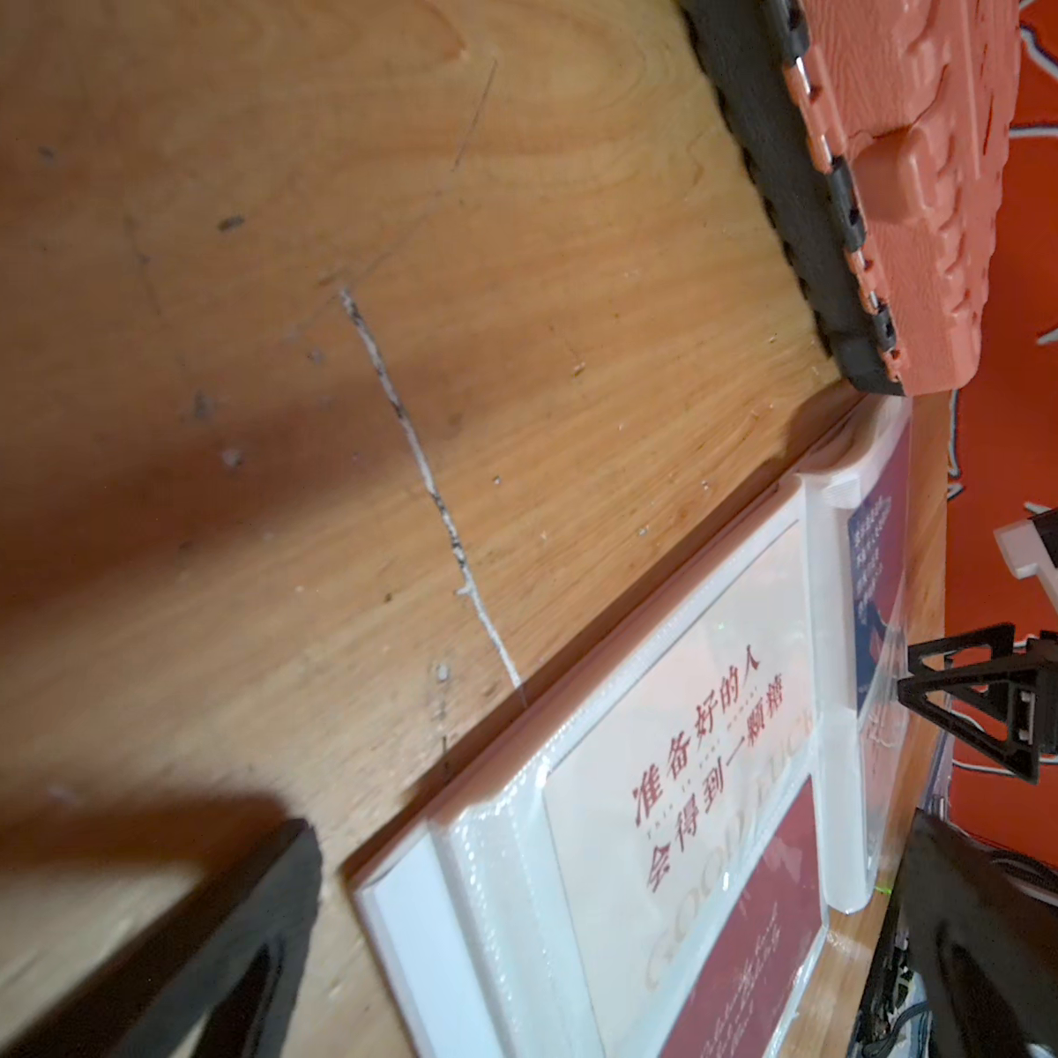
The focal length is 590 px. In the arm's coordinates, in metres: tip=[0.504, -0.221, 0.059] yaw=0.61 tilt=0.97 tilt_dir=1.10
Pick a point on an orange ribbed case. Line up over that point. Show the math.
Orange ribbed case: at (917, 182)
Going straight down, the gripper lands at: (448, 767)
Offset right in the picture ~ 0.131 m
Offset up in the picture ~ 0.137 m
Picture right, in the arm's axes = (cos(yaw), sin(yaw)) = (cos(0.61), sin(0.61)) = (0.820, 0.573)
Picture up, in the arm's axes = (-sin(yaw), cos(yaw)) = (-0.573, 0.820)
Move = offset right * picture right + offset up * picture up = 0.131 * (0.820, 0.573) + 0.137 * (-0.573, 0.820) = (0.029, 0.187) m
Goal = tip + move = (0.504, -0.221) + (0.029, 0.187) = (0.533, -0.034) m
Length of the move = sqrt(0.029**2 + 0.187**2) = 0.189 m
Lined up before moving (within 0.02 m)? 0.189 >= 0.02, so no
